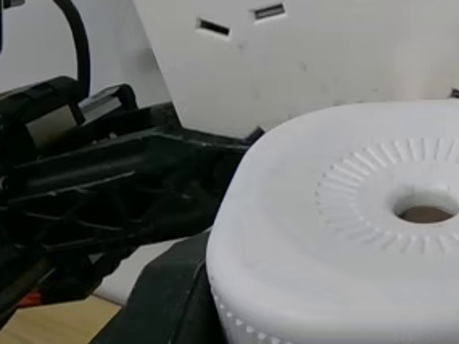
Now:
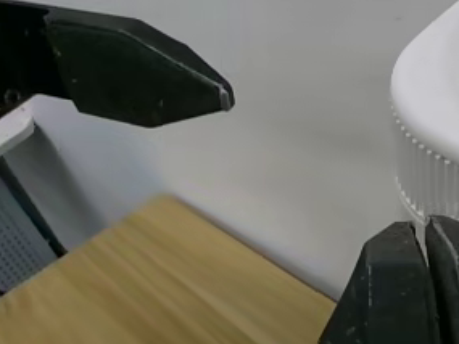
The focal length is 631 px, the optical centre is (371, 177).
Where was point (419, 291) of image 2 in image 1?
on the gripper
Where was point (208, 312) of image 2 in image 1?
out of view
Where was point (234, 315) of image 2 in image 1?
out of view
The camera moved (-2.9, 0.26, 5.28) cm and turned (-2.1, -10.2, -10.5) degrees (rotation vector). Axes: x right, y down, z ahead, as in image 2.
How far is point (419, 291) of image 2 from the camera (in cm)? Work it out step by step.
In image 1: it moves with the camera, so can't triangulate
Estimated depth ≈ 7.3 cm
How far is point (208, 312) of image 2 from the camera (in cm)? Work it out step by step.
In image 1: out of view, so can't triangulate
Estimated depth ≈ 44.4 cm
